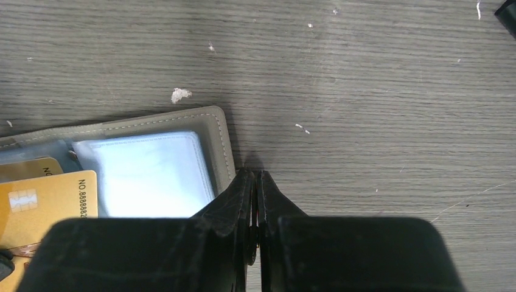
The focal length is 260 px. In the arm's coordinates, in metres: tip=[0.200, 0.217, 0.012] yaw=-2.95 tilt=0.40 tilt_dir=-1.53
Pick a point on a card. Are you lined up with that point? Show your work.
Card: at (44, 200)
Where the gripper would land: (253, 172)
Offset right in the picture ≈ -0.100 m
Offset up in the picture ≈ 0.006 m (measured in the arm's xy plane; from this camera angle, the point appears below the landing spot)
Picture right, in the arm's axes = (cos(yaw), sin(yaw)) = (cos(-2.95), sin(-2.95)) = (-0.982, -0.190)
Picture up, in the arm's axes = (-sin(yaw), cos(yaw)) = (0.190, -0.982)
Move = offset right * picture right + offset up * picture up = -0.100 * (-0.982, -0.190) + 0.006 * (0.190, -0.982) = (0.099, 0.013) m
Goal = tip + move = (0.200, 0.217) + (0.099, 0.013) = (0.299, 0.230) m
Distance to move = sqrt(0.099^2 + 0.013^2) = 0.100 m
Lined up (within 0.02 m)? 0.100 >= 0.02, so no
